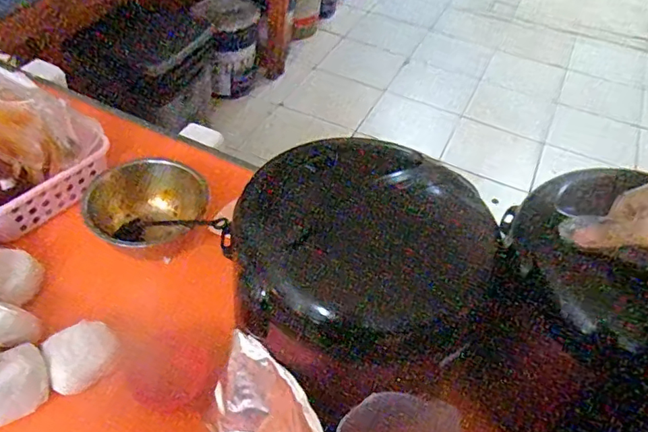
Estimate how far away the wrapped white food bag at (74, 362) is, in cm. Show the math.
Edge pixels: (48, 373), (117, 341)
Real size ≈ 9.4 cm
Apparent size = sqrt((117 - 48)^2 + (373 - 341)^2) = 76 px
Focal length ≈ 510 px
Distance from the camera = focal length * real size / apparent size = 510 * 9.4 / 76 = 63.1 cm
